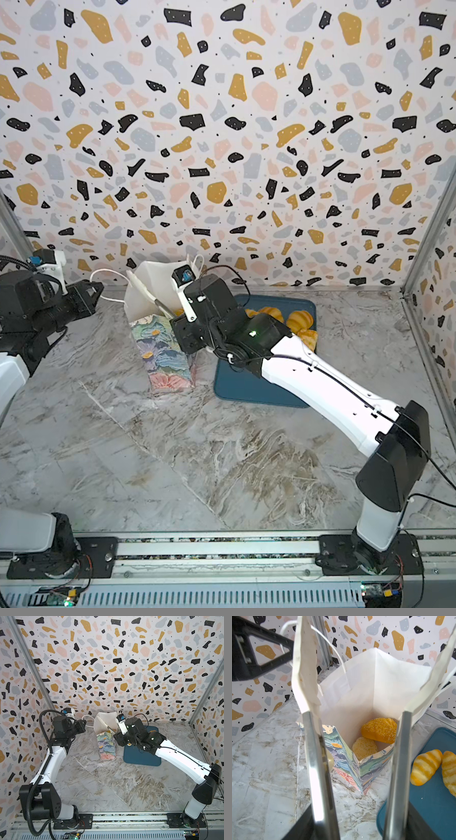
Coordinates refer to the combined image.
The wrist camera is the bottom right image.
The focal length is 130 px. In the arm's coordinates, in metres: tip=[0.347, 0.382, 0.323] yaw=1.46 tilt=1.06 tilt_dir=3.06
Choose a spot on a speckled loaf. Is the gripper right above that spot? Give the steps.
Speckled loaf: at (379, 729)
Going straight down, the gripper lands at: (365, 812)
Offset right in the image: about 0.043 m
Offset up in the image: about 0.173 m
Image right, in the arm's axes = (cos(yaw), sin(yaw)) = (cos(1.46), sin(1.46)) = (0.111, 0.994)
Image up, in the arm's axes = (-sin(yaw), cos(yaw)) = (-0.994, 0.111)
Move = offset right * image right + offset up * image up = 0.043 * (0.111, 0.994) + 0.173 * (-0.994, 0.111) = (-0.167, 0.062) m
Target = tip + move = (0.347, 0.382) + (-0.167, 0.062) = (0.180, 0.444) m
Length of the move = sqrt((-0.167)^2 + 0.062^2) = 0.178 m
Lined up (within 0.02 m)? 0.178 >= 0.02, so no
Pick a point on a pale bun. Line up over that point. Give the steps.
Pale bun: at (363, 747)
Going straight down, the gripper lands at: (365, 812)
Offset right in the image: about -0.001 m
Offset up in the image: about 0.160 m
Image right, in the arm's axes = (cos(yaw), sin(yaw)) = (cos(1.46), sin(1.46)) = (0.111, 0.994)
Image up, in the arm's axes = (-sin(yaw), cos(yaw)) = (-0.994, 0.111)
Move = offset right * image right + offset up * image up = -0.001 * (0.111, 0.994) + 0.160 * (-0.994, 0.111) = (-0.159, 0.017) m
Target = tip + move = (0.347, 0.382) + (-0.159, 0.017) = (0.188, 0.399) m
Length of the move = sqrt((-0.159)^2 + 0.017^2) = 0.160 m
Lined up before the move (within 0.02 m)? 0.160 >= 0.02, so no
